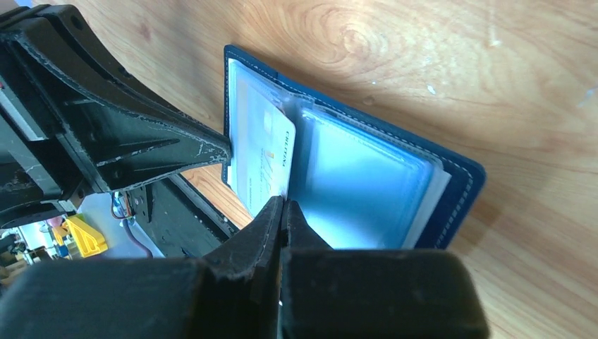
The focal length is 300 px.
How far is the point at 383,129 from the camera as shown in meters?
0.130

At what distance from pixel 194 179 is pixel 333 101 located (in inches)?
6.91

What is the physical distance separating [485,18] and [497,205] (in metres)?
0.068

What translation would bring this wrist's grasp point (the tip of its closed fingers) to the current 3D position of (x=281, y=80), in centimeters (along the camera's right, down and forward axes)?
(-0.2, -6.4, 1.0)

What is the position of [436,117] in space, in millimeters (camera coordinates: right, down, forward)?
(56, -20, 121)

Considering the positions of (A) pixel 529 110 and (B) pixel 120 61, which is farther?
(B) pixel 120 61

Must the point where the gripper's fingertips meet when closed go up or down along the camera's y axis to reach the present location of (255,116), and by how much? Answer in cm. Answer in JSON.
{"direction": "up", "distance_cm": 4.6}

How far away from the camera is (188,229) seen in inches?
12.52

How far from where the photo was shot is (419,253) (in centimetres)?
3.4

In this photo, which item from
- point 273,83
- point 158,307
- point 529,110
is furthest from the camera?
point 273,83

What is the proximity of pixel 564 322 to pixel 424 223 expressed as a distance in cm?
5.9

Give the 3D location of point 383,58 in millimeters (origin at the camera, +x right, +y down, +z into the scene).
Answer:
(37, -46, 127)

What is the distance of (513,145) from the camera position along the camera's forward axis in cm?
10.6

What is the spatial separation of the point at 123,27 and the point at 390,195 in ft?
0.925

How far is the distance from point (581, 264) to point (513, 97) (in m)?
0.063

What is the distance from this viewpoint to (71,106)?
0.527 ft

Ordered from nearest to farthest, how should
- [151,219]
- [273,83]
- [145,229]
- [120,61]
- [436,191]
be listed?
[436,191], [273,83], [120,61], [151,219], [145,229]

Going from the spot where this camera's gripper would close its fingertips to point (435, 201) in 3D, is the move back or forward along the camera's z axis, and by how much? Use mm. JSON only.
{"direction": "back", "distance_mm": 25}

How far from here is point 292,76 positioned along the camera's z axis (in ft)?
0.534

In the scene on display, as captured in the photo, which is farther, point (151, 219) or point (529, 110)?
point (151, 219)

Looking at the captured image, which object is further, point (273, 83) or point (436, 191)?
point (273, 83)

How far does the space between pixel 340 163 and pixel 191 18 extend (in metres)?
0.149

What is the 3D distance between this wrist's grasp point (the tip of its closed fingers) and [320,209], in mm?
23

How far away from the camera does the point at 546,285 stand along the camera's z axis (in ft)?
0.371

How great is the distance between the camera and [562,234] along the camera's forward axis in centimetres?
10.5

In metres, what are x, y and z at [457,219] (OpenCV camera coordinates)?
(0.066, 0.021, 0.122)

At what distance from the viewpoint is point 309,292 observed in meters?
0.031
